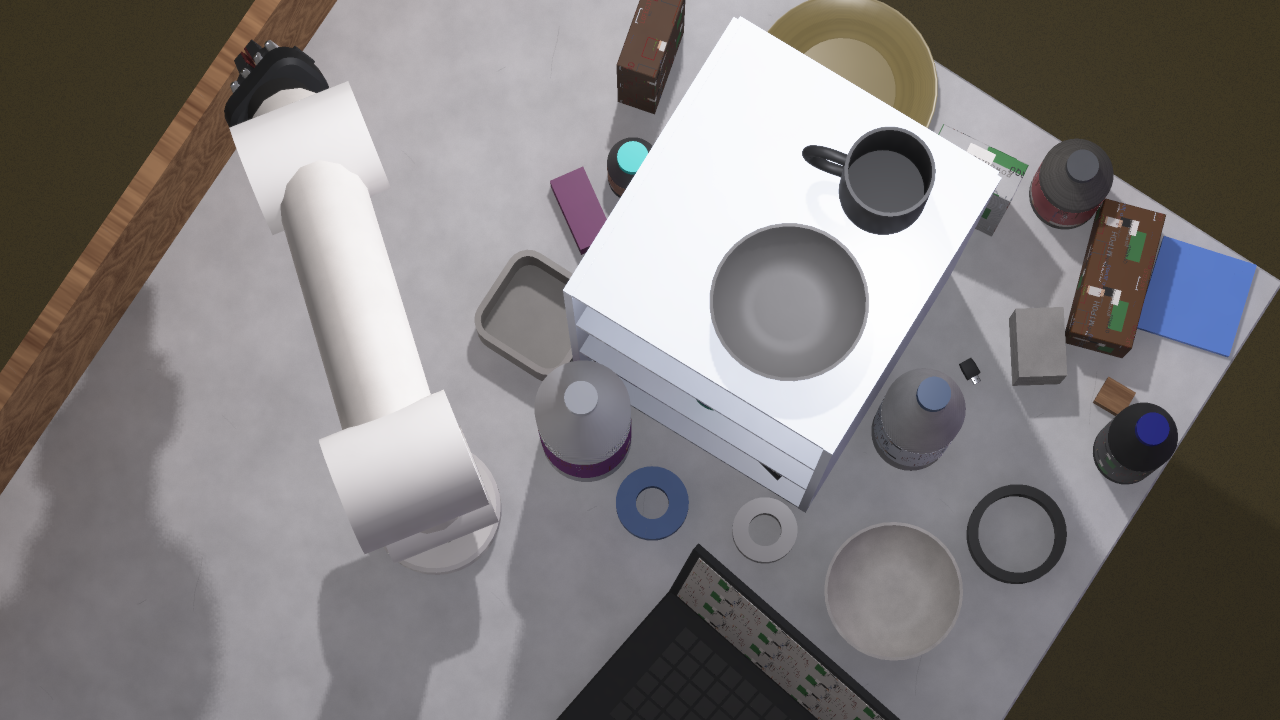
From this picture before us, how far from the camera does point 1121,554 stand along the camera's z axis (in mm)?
4440

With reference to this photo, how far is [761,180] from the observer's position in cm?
309.2

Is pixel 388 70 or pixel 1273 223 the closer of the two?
pixel 388 70

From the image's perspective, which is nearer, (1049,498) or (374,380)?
(374,380)

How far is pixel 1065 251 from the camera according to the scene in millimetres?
3611

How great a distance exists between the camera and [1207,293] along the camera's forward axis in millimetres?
3596

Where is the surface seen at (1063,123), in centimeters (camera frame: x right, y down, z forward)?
(51.8, -28.9, 451.1)

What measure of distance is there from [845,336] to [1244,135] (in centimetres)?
158.1

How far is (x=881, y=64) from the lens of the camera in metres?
3.632

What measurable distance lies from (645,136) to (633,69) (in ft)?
0.573

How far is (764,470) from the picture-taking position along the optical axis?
3.574 m

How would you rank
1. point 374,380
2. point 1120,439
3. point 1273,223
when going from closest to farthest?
point 374,380 → point 1120,439 → point 1273,223

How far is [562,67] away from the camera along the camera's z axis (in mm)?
3636

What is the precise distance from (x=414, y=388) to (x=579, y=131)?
798 mm

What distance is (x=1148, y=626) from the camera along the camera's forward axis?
4.429 metres

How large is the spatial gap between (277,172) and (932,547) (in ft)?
2.877

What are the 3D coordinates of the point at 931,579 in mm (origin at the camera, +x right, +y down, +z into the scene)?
(282, 212, 3562)
